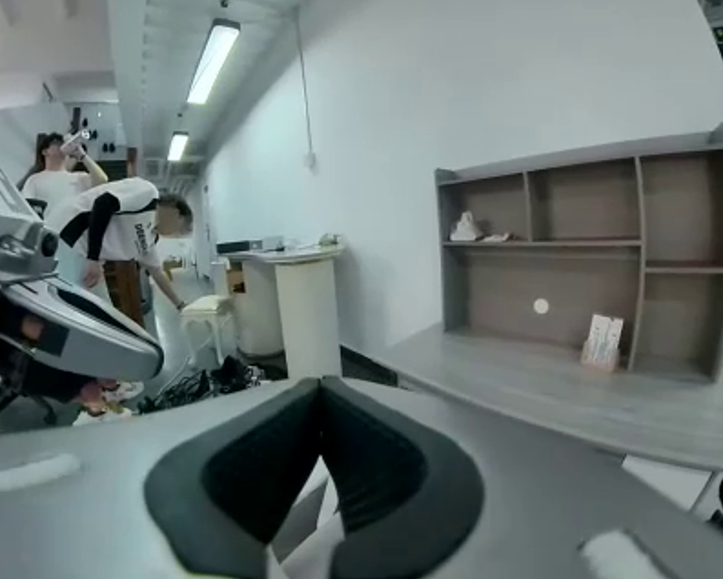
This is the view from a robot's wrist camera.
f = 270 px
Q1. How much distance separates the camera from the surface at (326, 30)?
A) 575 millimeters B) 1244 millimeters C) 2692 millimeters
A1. B)

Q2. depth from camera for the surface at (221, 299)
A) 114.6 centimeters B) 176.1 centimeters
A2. B)

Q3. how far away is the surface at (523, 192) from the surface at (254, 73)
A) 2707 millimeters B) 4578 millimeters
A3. A)

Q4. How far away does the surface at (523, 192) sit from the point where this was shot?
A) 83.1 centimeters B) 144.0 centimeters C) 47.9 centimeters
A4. A)

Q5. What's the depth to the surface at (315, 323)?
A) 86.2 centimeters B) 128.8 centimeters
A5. B)

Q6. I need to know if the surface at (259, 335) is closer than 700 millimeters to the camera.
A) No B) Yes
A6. A)

